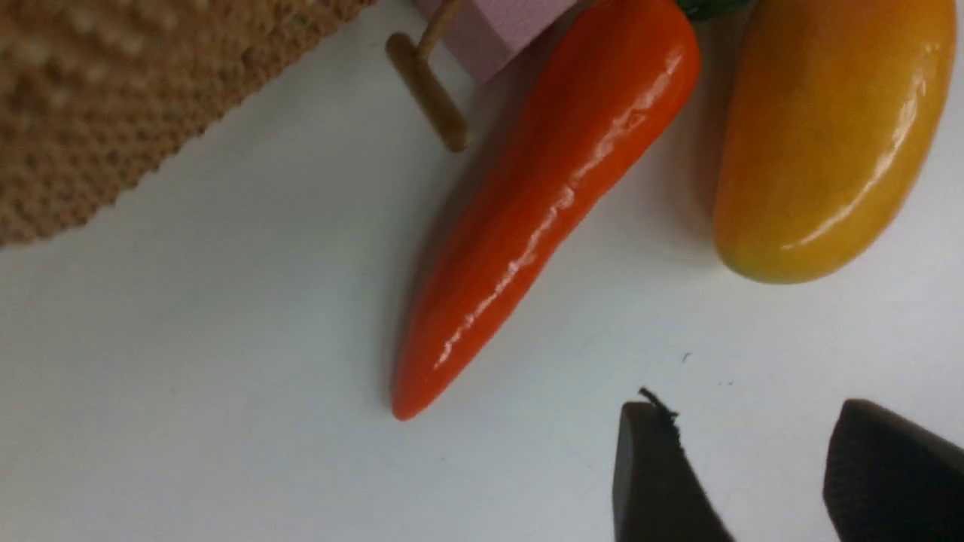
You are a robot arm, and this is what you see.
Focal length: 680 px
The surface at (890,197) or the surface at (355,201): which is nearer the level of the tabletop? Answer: The surface at (355,201)
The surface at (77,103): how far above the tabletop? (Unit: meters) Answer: About 0.076 m
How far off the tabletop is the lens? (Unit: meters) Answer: About 0.221 m
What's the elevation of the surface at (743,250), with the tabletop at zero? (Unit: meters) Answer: About 0.032 m
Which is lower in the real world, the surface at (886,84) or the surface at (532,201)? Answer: The surface at (532,201)
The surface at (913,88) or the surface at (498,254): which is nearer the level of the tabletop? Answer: The surface at (498,254)
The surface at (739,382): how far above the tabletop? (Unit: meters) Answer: About 0.000 m
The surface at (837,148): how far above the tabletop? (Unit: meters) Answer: About 0.049 m
